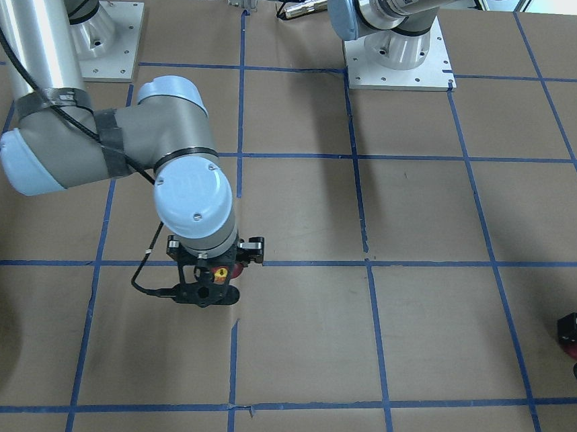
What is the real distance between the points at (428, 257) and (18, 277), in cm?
74.1
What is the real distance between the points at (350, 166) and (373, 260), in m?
0.210
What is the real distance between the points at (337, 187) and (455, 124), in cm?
32.3
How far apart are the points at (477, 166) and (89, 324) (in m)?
0.811
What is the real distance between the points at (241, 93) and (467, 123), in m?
0.506
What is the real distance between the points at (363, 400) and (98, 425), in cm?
41.1
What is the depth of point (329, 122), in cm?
102.7
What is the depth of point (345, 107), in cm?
104.7
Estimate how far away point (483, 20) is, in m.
1.215
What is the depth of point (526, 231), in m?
0.910
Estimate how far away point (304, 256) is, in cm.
86.3
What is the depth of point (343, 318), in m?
0.811
